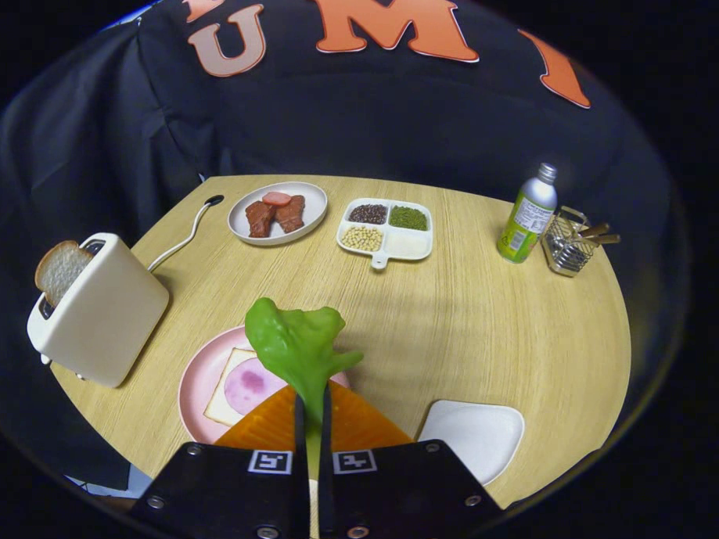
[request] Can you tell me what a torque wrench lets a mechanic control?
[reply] It lets a mechanic control how tightly a bolt or nut is turned.
[request] please estimate depth for the point at (417, 163)
In cm, please. Roughly is fine. Reply in plain English.
[reply] The point at (417, 163) lies at roughly 60cm from the camera.
[request] What depth would a depth sensor at the camera report for the white tray at (476, 435)? In cm, please. Roughly is fine. Reply in plain English.
[reply] The white tray at (476, 435) sits 20cm from the camera.
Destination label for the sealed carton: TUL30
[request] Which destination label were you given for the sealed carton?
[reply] TUL30
[request] Depth estimate for the pink plate at (195, 379), please. In cm, please. Roughly is fine. Reply in plain English.
[reply] The pink plate at (195, 379) lies at roughly 23cm from the camera.
[request] Measure the round wooden table at (472, 316) to the green-labelled bottle at (528, 216), straight line. In cm, please. Roughly is fine. Reply in plain English.
[reply] As the crow flies, the round wooden table at (472, 316) to the green-labelled bottle at (528, 216) is 19cm.
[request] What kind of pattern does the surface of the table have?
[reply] Light wood grain
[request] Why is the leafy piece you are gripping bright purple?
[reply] The leafy piece in your gripper is not purple; it is green.
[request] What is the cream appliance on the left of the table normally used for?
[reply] Toasting bread
